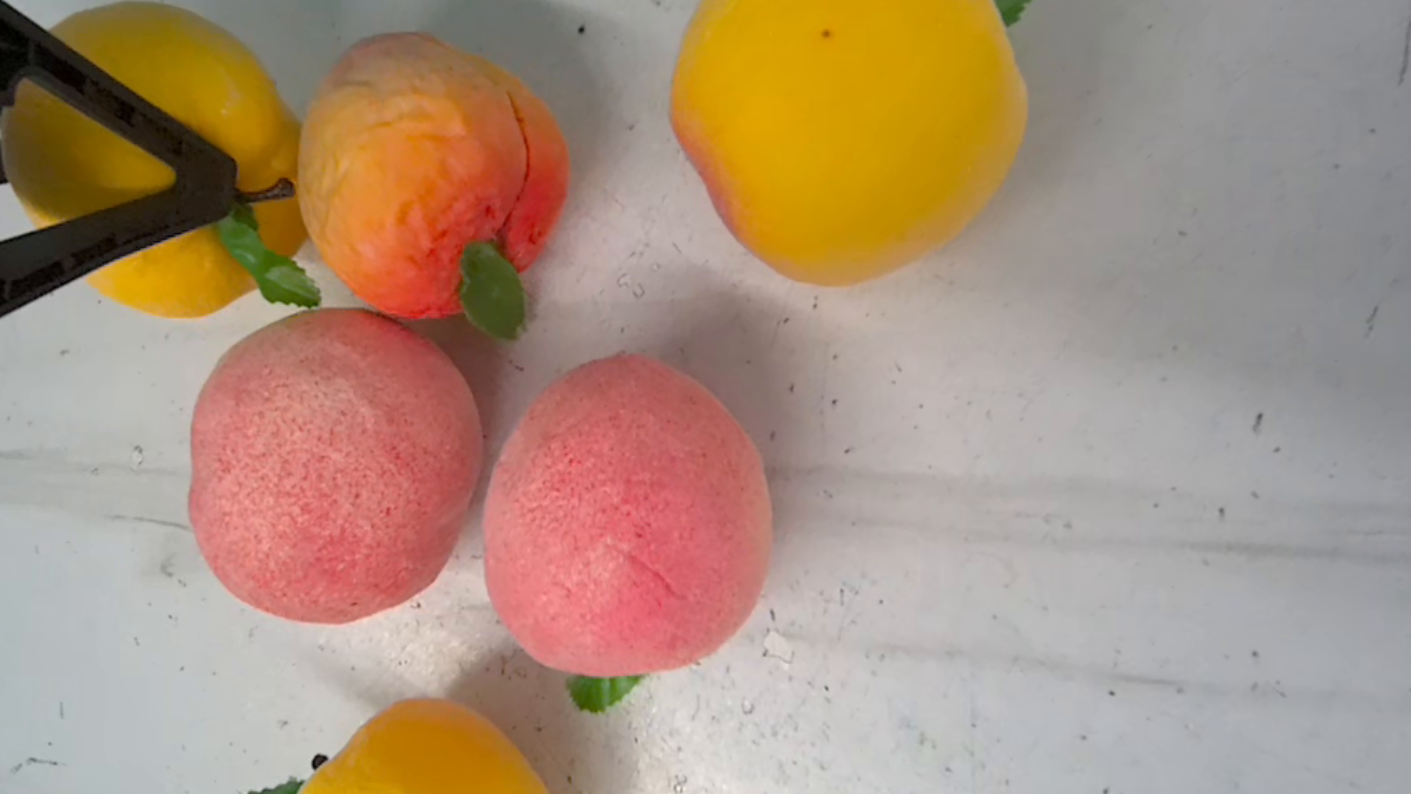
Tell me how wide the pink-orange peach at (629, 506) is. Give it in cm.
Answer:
Roughly 7cm.
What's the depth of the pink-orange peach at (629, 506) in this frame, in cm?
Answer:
Roughly 20cm.
